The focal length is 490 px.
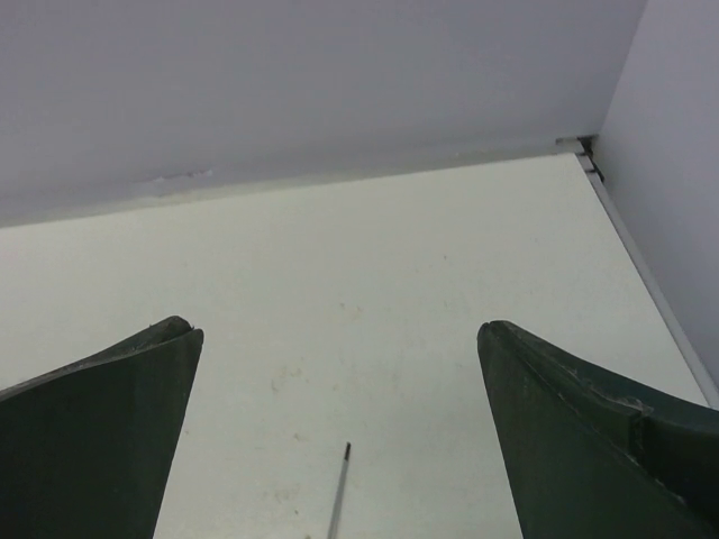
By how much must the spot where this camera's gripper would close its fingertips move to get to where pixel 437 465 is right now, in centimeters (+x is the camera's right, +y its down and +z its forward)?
(6.5, 12.9, 21.7)

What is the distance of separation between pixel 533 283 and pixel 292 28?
1.057 feet

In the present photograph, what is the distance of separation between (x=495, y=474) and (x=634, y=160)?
0.34 m

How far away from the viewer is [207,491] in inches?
14.52

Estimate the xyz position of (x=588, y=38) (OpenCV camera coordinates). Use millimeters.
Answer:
(220, -222, 470)

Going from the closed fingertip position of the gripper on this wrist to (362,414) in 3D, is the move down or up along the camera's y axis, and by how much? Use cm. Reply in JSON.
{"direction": "down", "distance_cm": 10.0}

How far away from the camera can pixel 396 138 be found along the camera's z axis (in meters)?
0.55

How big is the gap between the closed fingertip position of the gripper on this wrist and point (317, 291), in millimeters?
325

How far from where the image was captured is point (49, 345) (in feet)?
1.52

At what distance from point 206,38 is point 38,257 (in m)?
0.31

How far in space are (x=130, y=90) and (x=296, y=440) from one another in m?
0.38

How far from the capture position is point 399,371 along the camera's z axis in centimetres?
41.5

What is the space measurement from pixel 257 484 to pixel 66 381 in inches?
12.47

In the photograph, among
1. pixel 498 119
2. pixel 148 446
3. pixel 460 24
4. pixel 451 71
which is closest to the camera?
pixel 148 446

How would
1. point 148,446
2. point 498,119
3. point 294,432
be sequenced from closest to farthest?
1. point 148,446
2. point 294,432
3. point 498,119

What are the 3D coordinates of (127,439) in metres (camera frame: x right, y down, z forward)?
(-0.049, 0.036, 0.101)

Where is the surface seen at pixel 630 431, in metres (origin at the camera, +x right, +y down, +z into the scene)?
(0.041, 0.024, 0.074)

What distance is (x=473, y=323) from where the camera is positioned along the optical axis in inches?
17.11

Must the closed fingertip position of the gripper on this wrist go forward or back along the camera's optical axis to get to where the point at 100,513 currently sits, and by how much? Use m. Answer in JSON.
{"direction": "back", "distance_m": 0.059}

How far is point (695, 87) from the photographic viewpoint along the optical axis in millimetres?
393

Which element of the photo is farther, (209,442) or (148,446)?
(209,442)

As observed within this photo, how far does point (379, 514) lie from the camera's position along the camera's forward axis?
349 millimetres

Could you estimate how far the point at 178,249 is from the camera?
52.3 cm

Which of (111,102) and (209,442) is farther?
(111,102)

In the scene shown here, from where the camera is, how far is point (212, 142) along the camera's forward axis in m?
0.54

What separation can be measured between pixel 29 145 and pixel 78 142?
5.4 centimetres
